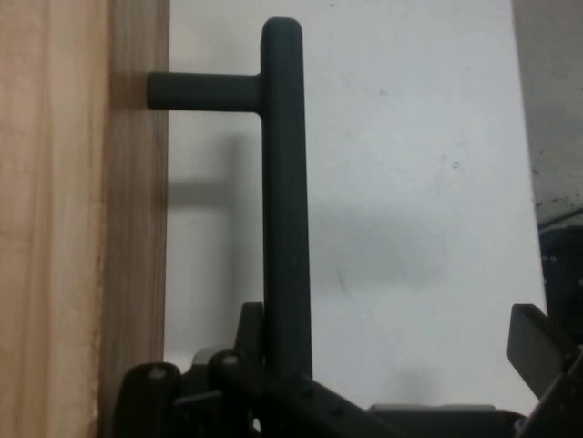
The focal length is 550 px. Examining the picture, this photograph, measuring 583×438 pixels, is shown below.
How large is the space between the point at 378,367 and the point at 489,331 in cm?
5.5

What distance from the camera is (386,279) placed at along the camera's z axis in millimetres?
261

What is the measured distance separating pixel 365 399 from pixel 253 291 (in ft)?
0.230

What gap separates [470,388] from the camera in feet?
0.835

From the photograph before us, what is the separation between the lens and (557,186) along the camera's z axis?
902 millimetres

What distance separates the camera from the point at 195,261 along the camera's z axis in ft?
0.839

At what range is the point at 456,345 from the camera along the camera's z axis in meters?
0.258

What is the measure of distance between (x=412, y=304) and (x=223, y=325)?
8.9cm

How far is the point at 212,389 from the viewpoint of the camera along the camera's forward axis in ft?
0.415

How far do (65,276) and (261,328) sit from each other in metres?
0.066

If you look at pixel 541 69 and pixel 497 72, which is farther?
pixel 541 69

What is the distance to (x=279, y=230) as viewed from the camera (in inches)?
6.33

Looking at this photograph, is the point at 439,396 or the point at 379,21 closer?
the point at 439,396

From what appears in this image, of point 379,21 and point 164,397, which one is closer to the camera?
point 164,397

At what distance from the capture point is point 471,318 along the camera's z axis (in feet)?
0.855

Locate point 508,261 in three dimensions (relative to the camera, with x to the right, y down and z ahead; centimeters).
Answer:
(10.4, 2.1, 26.7)

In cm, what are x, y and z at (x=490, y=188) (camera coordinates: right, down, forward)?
(9.8, -1.5, 27.4)

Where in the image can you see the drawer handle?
[285, 192]
